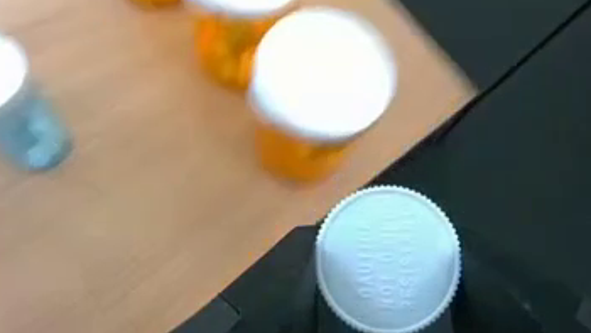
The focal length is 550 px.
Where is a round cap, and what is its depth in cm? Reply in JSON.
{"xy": [323, 80], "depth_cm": 16.7}
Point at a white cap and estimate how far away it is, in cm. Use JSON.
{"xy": [387, 245], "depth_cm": 9.3}
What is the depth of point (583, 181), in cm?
30.3
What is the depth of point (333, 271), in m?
0.092
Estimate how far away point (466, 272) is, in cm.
9.1
